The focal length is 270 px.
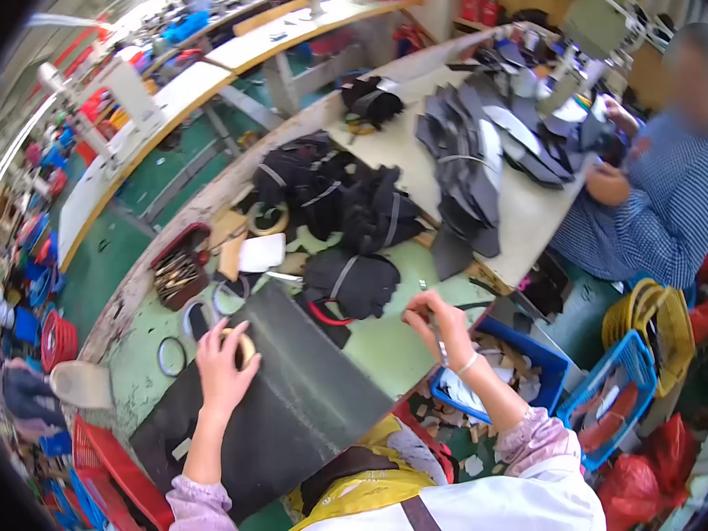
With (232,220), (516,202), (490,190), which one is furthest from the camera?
(232,220)

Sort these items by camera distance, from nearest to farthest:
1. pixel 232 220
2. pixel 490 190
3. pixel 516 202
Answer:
pixel 490 190 → pixel 516 202 → pixel 232 220

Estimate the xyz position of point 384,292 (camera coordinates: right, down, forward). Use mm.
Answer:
(50, 44, 438)

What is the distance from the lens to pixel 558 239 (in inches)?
25.70

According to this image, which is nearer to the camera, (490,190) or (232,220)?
(490,190)

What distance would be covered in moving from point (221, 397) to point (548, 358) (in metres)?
0.884

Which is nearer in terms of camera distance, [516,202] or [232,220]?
[516,202]

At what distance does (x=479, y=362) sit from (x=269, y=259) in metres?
0.395

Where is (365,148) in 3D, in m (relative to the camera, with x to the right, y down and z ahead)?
(0.021, -0.252, 0.548)

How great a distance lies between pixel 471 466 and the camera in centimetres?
90.5

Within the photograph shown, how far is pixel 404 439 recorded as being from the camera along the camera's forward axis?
0.504 meters

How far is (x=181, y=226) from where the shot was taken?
0.484 meters

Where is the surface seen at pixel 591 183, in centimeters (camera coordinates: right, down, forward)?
(59.6, -20.5, 46.5)

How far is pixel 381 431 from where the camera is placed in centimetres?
51.3

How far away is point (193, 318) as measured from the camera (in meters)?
0.486

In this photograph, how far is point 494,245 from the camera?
1.408 ft

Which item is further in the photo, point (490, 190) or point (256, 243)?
point (256, 243)

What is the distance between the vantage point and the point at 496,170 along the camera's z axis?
1.408 ft

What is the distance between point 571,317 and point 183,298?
5.165 ft

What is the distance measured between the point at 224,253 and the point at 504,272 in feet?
1.732

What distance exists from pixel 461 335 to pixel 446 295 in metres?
0.112

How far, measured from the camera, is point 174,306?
0.474 m

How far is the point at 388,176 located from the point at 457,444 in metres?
1.145
